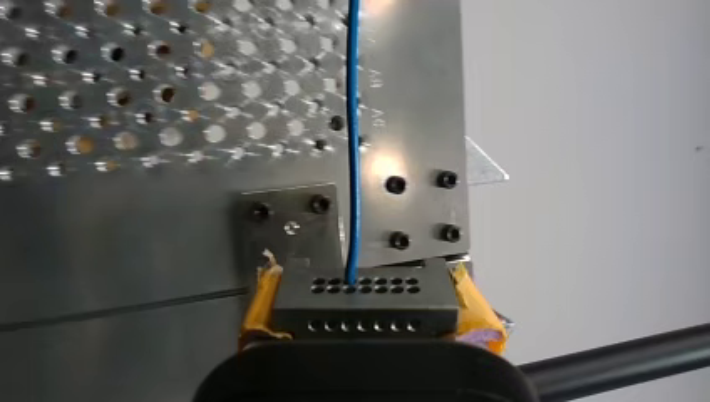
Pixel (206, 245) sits 24.9 cm from the camera.
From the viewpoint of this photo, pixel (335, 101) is 25.7 cm away.
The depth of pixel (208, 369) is 25.6 cm.
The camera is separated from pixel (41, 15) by 22.2 cm.
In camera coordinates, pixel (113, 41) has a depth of 22.9 cm.
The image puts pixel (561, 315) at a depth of 35.5 cm.
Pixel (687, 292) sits 37.5 cm from the camera.
